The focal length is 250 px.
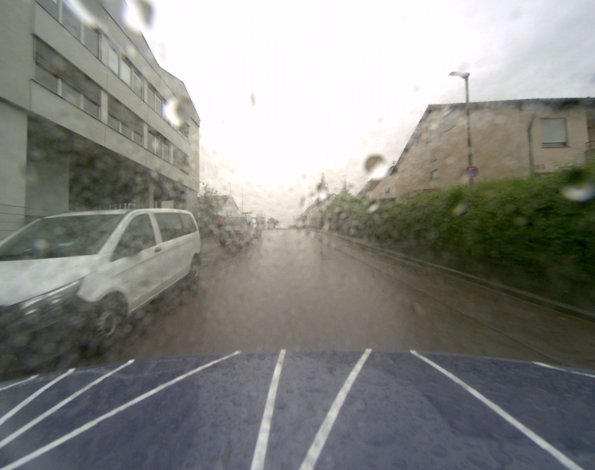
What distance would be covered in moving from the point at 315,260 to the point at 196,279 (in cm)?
509

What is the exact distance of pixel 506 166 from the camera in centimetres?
1220

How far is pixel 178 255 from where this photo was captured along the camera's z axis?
5.26 metres

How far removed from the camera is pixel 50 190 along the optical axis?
13.7 meters

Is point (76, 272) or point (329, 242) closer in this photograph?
point (76, 272)

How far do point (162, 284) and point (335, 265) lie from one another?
5.98 m

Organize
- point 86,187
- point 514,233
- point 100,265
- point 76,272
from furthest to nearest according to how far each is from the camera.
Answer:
point 86,187 > point 514,233 > point 100,265 > point 76,272

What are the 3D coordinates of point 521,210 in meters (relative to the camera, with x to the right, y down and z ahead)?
(5.37, -0.62, 6.42)

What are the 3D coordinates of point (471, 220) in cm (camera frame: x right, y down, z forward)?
(538, -48, 821)

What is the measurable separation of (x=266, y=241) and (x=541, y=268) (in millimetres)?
14371

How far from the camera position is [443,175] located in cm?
1663

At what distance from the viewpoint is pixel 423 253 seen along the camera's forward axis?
10319 millimetres

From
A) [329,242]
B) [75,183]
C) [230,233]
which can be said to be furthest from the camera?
[75,183]

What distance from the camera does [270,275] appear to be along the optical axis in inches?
302

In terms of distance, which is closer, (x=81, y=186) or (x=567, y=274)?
(x=567, y=274)

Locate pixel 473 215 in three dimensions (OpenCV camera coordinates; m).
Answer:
(5.46, -0.64, 8.24)

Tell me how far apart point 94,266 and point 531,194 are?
9.10m

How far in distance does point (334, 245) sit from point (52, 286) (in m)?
14.0

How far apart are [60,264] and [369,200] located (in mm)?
45136

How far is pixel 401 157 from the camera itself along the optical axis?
21.4 meters

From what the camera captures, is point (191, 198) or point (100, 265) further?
point (191, 198)

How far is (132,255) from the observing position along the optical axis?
3.60 metres

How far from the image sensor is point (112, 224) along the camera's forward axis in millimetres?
3767
